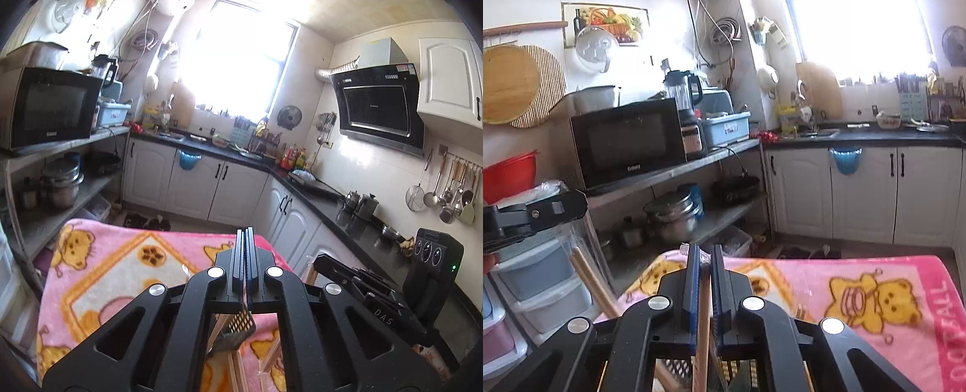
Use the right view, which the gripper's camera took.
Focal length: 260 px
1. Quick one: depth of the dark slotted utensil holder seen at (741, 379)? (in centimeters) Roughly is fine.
27 centimeters.
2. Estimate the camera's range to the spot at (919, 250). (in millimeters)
1198 millimeters.
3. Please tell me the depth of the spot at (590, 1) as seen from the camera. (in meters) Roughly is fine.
0.97 meters.
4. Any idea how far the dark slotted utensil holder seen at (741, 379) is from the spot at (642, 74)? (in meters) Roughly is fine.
1.48 meters.
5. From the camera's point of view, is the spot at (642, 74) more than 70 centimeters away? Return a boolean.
True
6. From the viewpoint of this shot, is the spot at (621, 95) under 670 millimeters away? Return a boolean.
False
